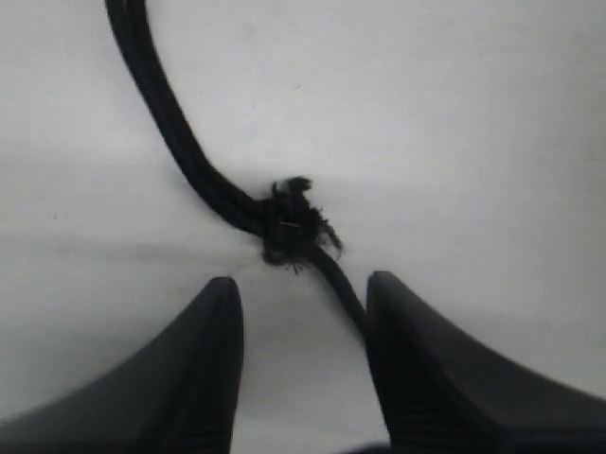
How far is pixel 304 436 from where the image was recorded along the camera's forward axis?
0.195 m

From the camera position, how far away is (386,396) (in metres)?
0.102

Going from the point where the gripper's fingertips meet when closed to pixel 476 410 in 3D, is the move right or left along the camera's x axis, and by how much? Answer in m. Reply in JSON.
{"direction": "right", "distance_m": 0.020}

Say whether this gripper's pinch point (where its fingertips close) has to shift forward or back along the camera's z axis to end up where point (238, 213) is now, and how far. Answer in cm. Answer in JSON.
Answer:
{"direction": "forward", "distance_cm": 6.7}

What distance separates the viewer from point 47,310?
0.595 ft

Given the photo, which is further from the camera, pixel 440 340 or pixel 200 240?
pixel 200 240

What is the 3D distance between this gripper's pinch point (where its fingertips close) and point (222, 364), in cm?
3.1

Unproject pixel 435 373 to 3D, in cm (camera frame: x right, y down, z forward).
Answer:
(2.0, 2.5, 7.0)

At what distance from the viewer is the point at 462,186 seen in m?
0.202

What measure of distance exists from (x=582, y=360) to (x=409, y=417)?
0.167 metres

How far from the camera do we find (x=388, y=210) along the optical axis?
7.80 inches

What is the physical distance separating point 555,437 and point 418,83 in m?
0.171

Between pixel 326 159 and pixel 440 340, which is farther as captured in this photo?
pixel 326 159

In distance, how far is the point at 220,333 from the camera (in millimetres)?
93

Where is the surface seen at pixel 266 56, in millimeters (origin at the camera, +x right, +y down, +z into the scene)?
(-14, -62, 192)

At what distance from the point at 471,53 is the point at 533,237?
0.085 metres

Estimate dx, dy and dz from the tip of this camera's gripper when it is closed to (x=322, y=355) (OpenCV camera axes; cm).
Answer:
(0.7, 3.0, 7.5)

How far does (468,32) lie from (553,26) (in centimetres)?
3.9

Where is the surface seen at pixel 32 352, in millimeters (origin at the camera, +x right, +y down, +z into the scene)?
(-103, 56, 181)

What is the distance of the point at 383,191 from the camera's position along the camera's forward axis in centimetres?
19.8

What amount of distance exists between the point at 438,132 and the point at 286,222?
0.251 ft

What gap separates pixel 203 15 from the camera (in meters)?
0.189

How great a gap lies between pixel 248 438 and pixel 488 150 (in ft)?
0.516

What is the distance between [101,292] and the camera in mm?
184
